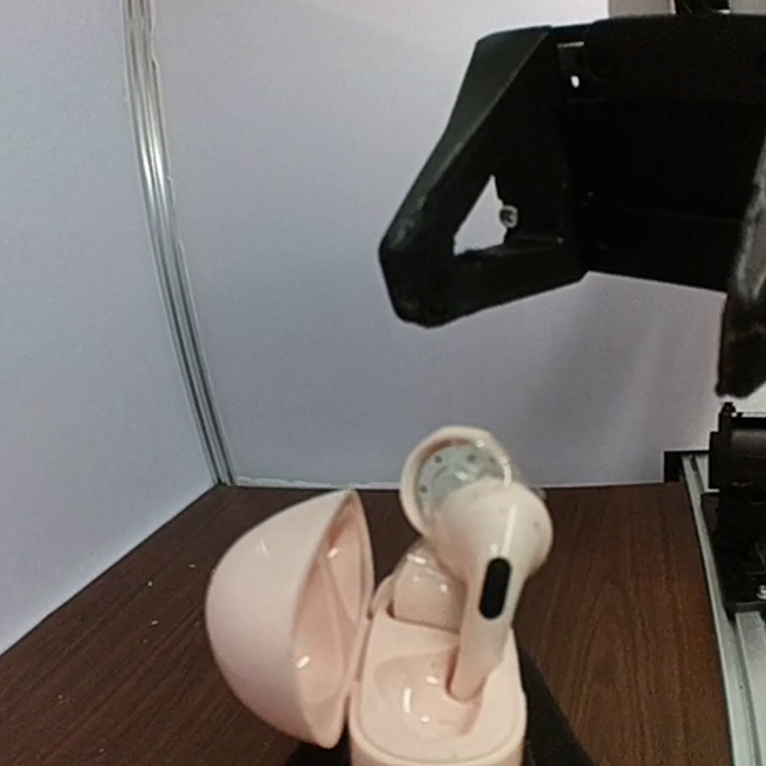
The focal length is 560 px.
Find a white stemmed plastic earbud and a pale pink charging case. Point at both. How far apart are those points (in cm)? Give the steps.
White stemmed plastic earbud: at (486, 524), depth ≈ 6.9 cm
Pale pink charging case: at (311, 650), depth ≈ 6.1 cm
Difference across the image ≈ 2.5 cm
Depth difference = 6.9 - 6.1 = 0.8 cm
Total distance = √(difference across the image² + depth difference²) = √(2.5² + 0.8²) = 2.6 cm
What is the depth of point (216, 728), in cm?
36.7
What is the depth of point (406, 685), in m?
0.063
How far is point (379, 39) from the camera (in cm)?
64.0
